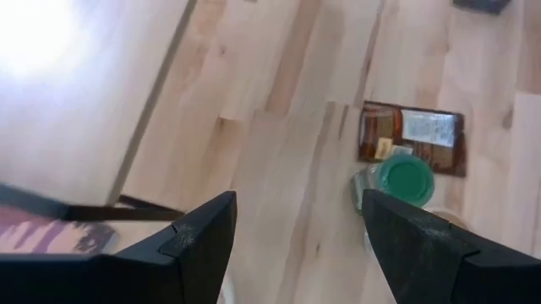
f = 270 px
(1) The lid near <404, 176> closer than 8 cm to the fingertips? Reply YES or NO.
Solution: NO
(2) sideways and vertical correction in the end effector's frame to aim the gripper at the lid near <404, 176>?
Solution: right: 9.4 cm and down: 3.5 cm
